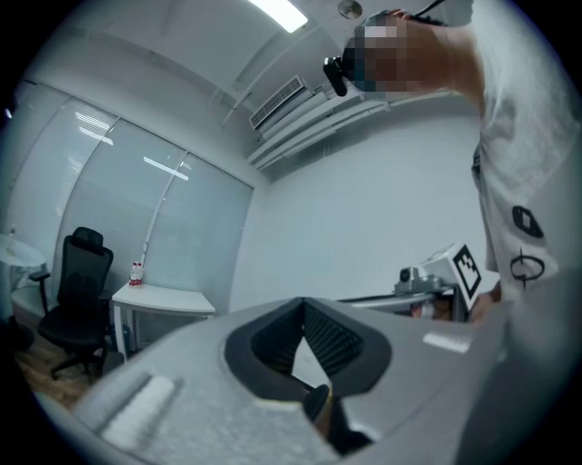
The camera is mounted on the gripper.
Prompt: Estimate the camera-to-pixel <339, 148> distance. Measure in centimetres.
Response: 166 centimeters

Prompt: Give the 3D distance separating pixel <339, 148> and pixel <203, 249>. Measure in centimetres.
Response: 233 centimeters

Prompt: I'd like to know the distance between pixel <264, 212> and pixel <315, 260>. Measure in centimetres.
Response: 136 centimeters

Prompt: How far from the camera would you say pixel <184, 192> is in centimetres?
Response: 151 centimeters

